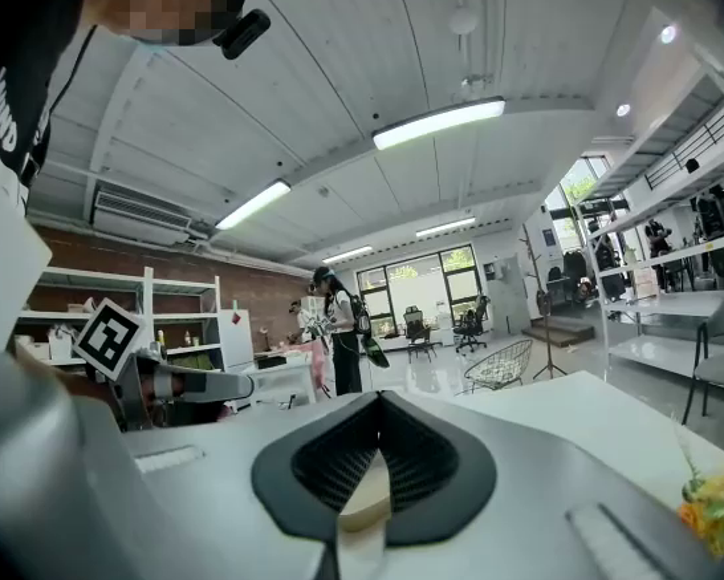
Which has the larger depth value, pixel column 381, row 244 or pixel column 434, row 181?
Farther: pixel column 381, row 244
distance camera pixel column 342, row 227
I'd estimate 3.89 metres.
Now find how far pixel column 381, row 244 is from pixel column 309, row 133.
My estimate is 3.32 metres.
Looking at this photo, what's the depth of pixel column 454, row 287?
It's 4.34 metres away.
I want to know how far pixel column 309, row 133 is from the camera.
I'd estimate 1.71 metres.
How far away does pixel column 260, row 219 sit from the point where this was shot?
3.02 metres or so.
how far away is pixel column 391, row 203 from the camera in this shot
About 3.27 metres from the camera.
Pixel column 454, row 287 and pixel column 342, row 227: distance?
It's about 2.80 metres.
